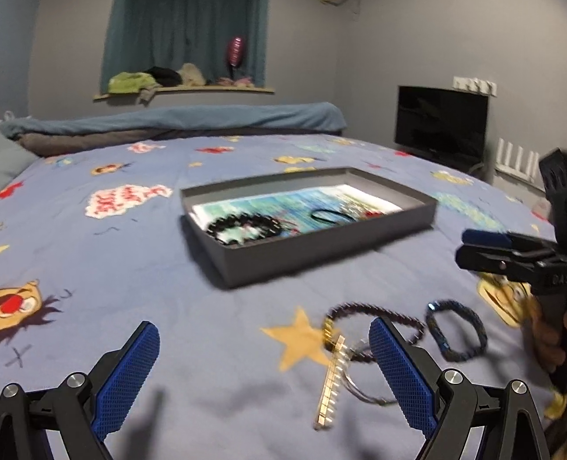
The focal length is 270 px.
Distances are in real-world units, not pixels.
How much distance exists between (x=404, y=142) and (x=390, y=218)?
171.6cm

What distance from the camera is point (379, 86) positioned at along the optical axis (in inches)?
78.07

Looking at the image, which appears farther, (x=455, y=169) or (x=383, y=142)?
(x=383, y=142)

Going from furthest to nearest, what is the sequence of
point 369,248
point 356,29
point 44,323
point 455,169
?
point 356,29 → point 455,169 → point 369,248 → point 44,323

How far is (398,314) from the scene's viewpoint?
179 millimetres

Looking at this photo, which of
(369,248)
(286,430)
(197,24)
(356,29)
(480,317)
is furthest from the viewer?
(197,24)

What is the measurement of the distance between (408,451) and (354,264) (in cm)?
16.5

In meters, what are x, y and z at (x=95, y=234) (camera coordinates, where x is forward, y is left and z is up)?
(0.268, 0.225, -0.002)

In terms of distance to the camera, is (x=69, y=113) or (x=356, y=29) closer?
(x=69, y=113)

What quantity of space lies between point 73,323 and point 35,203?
0.388 m

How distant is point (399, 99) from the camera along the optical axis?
5.325ft

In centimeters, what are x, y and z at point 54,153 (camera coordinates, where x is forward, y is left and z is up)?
(81.5, 97.1, 35.4)

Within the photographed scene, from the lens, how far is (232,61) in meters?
2.449

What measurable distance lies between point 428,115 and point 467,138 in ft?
1.072

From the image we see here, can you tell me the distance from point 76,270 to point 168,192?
233mm

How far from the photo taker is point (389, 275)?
225mm

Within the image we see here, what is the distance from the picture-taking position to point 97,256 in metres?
0.228

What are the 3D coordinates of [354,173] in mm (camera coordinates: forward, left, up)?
(451, -123, 99)

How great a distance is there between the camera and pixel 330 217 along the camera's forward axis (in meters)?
0.340

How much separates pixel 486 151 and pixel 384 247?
4.968ft

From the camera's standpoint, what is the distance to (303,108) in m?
1.320

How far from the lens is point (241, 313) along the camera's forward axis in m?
0.175

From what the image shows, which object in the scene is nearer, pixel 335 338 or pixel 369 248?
pixel 335 338
